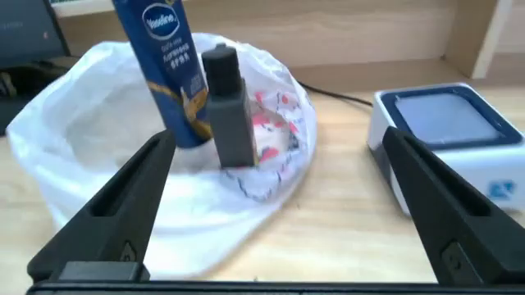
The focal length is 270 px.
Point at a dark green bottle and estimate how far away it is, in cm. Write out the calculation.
Position in the image: (227, 111)
Edges: (207, 110), (248, 103)
Apparent span = √((248 - 207)² + (110 - 103)²) = 42 px
True span ≈ 3.8 cm
Depth = focal length · true span / apparent span = 270 · 3.8 / 42 = 24.4 cm
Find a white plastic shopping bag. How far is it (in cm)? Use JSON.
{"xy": [98, 147], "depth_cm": 31.2}
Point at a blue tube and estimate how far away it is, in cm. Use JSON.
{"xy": [168, 66], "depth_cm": 26.6}
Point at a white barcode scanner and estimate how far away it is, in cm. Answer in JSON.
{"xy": [447, 140], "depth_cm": 22.8}
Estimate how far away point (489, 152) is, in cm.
21.2
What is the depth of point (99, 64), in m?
0.29
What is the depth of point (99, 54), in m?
0.29
